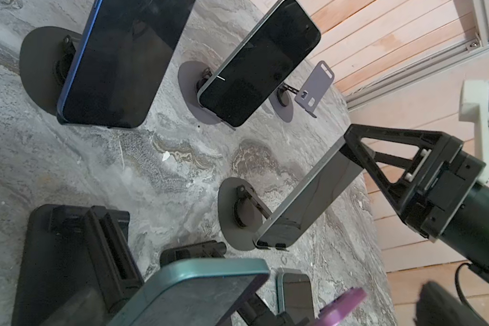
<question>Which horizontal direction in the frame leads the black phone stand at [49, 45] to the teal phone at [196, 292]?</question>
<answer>right</answer>
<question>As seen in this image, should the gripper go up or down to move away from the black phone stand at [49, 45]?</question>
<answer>down</answer>
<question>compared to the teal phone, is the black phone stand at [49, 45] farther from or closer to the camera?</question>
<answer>farther</answer>
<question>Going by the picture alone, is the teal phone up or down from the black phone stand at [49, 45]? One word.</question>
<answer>down</answer>
